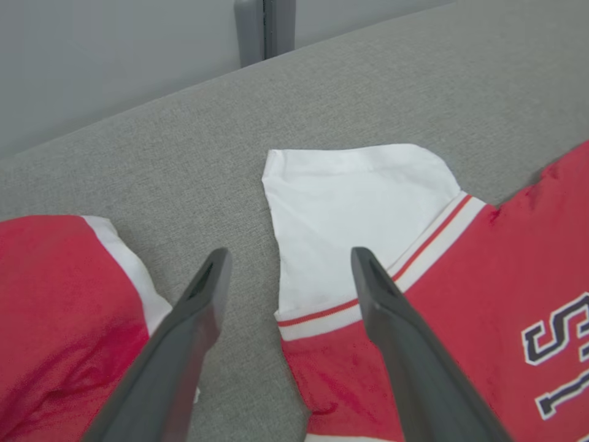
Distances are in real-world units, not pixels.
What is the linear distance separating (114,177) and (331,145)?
0.530 ft

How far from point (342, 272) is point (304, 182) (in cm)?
6.9

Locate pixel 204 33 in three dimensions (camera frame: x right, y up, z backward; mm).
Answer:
(-148, 311, -507)

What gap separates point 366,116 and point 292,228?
0.380 ft

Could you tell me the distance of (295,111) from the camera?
24.7cm

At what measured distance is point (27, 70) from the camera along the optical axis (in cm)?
42.3

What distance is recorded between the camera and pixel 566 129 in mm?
247

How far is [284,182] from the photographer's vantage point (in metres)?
0.213

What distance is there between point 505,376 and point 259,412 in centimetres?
14.6

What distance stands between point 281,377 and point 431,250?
0.123 metres

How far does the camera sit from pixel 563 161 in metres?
0.222

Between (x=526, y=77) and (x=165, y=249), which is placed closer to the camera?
(x=165, y=249)

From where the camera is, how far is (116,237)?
16.7 cm

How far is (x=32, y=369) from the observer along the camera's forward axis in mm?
127

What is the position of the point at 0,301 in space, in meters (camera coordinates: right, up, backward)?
(-0.141, -0.038, -0.139)

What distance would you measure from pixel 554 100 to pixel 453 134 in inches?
4.53

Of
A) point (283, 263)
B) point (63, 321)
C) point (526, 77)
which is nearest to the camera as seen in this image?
point (63, 321)

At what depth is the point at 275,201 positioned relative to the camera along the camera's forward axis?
0.207 metres

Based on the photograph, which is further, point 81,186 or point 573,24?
point 573,24

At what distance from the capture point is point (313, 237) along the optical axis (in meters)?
0.198

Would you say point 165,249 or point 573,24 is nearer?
point 165,249

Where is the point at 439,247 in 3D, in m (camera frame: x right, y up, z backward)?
(0.096, -0.017, -0.196)

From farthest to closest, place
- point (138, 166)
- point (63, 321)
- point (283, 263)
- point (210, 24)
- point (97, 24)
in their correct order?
1. point (210, 24)
2. point (97, 24)
3. point (138, 166)
4. point (283, 263)
5. point (63, 321)
